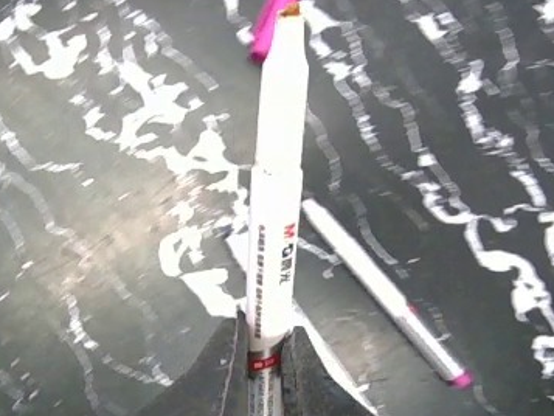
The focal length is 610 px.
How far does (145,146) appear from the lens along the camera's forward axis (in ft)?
0.996

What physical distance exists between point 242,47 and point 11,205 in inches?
5.57

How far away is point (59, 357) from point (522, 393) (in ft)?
0.806

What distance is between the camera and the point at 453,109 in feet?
1.165

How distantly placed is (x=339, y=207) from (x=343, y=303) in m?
0.051

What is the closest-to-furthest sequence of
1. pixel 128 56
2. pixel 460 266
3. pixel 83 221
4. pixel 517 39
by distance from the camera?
pixel 83 221, pixel 128 56, pixel 460 266, pixel 517 39

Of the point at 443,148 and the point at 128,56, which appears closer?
the point at 128,56

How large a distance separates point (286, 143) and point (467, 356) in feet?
0.841

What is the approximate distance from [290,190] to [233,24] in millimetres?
235

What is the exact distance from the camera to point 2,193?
28.2cm

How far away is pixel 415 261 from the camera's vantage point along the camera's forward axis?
33.0 cm

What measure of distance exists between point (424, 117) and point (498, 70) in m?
0.061

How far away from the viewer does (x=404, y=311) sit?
31.3 centimetres

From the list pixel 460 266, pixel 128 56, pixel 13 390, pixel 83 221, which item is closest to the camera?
pixel 13 390

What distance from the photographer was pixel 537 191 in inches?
14.15

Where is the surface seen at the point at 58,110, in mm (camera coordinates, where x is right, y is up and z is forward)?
(-105, 46, 296)

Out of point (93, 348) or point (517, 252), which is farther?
point (517, 252)

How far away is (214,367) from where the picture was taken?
0.368 ft

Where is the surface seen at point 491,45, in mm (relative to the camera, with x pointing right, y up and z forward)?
(127, 96, 371)

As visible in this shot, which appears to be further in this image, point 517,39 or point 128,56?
point 517,39

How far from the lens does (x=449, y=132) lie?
351 mm

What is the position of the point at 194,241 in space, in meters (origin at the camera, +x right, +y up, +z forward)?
(-0.040, -0.017, 0.300)

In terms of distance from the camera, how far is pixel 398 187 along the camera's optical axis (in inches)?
13.22
